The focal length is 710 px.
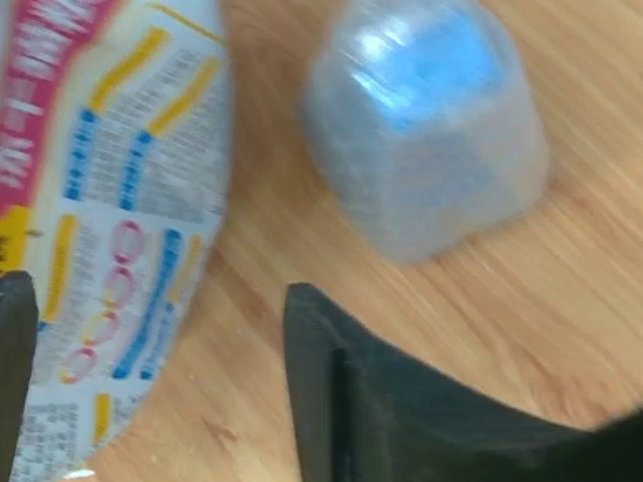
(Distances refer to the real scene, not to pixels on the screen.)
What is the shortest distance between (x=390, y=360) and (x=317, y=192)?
331 mm

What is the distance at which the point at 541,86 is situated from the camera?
427 millimetres

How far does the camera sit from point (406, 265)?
423 mm

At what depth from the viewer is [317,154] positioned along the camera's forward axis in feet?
1.30

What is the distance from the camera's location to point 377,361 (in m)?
0.10

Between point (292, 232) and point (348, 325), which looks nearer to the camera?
point (348, 325)

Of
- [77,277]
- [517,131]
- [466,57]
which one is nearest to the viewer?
[466,57]

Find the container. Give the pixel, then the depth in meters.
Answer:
(426, 126), 0.226 meters

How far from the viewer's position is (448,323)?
0.42 meters

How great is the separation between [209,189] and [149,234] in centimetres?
4.5

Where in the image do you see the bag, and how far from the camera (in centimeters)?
(37,143), 20.7 centimeters

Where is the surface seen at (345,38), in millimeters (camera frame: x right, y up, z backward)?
(7, 66, -233)

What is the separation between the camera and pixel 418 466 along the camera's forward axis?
0.07m

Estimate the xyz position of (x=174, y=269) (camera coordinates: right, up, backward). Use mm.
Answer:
(-66, -13, -315)

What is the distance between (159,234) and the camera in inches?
11.50

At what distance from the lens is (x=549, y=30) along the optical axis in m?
0.43

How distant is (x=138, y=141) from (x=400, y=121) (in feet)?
0.31

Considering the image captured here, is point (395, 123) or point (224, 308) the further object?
point (224, 308)

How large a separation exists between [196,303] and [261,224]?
2.45 inches
